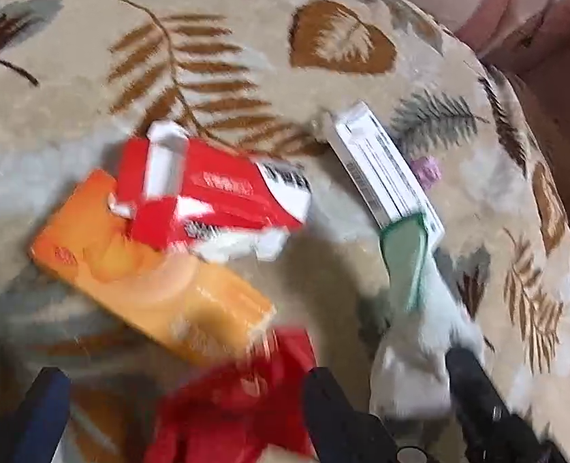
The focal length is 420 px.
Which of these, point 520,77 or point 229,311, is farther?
point 520,77

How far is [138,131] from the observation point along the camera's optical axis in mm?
206

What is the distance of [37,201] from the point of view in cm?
15.8

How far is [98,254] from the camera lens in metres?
0.15

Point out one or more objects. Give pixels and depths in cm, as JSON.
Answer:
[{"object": "crumpled red wrapper", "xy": [229, 430], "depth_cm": 13.1}, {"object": "orange packet", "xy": [147, 274], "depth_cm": 15.8}, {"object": "torn red-and-white carton", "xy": [209, 199], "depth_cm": 16.9}]

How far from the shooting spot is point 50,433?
81 millimetres

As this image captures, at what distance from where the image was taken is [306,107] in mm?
287

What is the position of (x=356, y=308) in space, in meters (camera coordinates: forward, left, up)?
(0.242, -0.043, -0.044)

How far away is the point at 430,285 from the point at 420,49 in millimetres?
366

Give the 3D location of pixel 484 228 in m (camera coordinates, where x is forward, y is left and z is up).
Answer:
(0.353, -0.185, 0.006)

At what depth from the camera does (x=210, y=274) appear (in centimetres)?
17.4

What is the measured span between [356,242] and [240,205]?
0.11 m

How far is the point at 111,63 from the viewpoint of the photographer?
8.33 inches

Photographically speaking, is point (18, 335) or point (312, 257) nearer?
point (18, 335)

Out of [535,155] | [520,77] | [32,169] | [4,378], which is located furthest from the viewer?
[520,77]

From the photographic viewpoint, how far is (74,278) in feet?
0.46

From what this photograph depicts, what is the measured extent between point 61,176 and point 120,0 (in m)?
0.15

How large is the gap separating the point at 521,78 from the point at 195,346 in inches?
30.55
